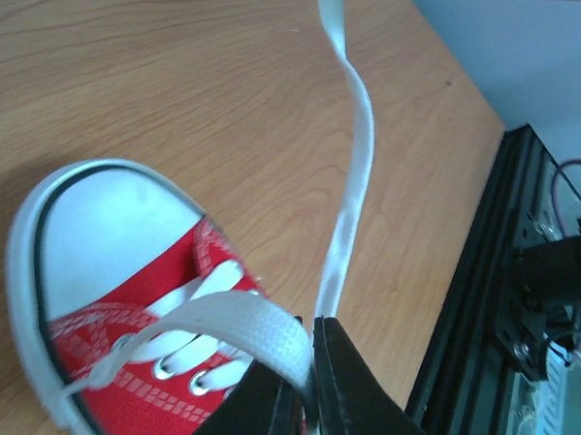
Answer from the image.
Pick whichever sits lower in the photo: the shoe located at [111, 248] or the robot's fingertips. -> In the photo, the robot's fingertips appear lower than the shoe located at [111, 248].
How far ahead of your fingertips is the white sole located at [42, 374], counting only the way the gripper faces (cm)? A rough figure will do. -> 2 cm.
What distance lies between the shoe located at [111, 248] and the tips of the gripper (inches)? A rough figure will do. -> About 3 in.
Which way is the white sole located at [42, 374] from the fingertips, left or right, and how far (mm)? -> My estimate is 90 mm left.
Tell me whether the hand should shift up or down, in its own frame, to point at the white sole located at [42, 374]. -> Move down.
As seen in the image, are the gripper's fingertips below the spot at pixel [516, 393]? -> No.
